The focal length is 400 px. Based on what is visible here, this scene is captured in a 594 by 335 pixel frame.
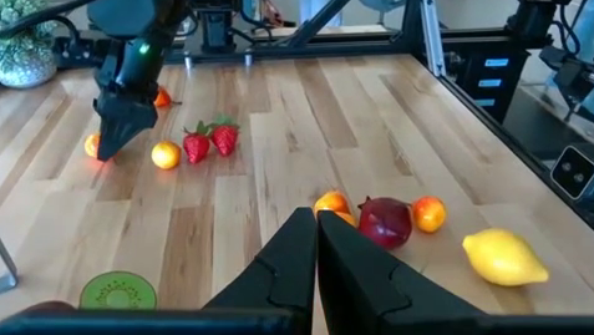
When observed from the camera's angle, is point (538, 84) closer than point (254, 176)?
No

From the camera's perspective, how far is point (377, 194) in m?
0.434

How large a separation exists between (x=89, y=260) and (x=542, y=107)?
2.714 metres

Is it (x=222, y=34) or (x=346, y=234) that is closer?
(x=346, y=234)

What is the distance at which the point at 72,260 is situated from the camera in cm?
34.7

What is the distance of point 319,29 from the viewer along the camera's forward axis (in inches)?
28.55

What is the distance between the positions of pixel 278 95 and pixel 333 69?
0.141 metres

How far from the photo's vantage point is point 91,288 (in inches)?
10.96

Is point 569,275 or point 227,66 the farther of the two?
point 227,66

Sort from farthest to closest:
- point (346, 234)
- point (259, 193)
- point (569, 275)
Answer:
point (259, 193), point (569, 275), point (346, 234)

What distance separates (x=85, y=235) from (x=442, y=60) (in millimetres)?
604

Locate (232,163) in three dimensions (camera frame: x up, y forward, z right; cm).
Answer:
(0.4, 47.4, -7.7)

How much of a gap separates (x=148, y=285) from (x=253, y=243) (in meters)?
0.104

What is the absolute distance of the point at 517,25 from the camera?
30.98 inches

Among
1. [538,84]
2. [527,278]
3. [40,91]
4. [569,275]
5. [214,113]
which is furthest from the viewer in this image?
[538,84]

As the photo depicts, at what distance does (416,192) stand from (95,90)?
515 millimetres

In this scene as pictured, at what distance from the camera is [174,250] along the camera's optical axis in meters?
0.361

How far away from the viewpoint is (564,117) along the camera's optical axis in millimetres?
2365

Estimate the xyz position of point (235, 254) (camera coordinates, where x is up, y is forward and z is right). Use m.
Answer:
(-0.078, 0.361, -0.055)

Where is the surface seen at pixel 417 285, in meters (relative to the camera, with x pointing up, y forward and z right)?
(-0.019, 0.067, 0.020)

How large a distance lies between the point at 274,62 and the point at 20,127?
41.8cm

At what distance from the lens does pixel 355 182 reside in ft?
1.474

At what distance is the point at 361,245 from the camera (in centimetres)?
8.3
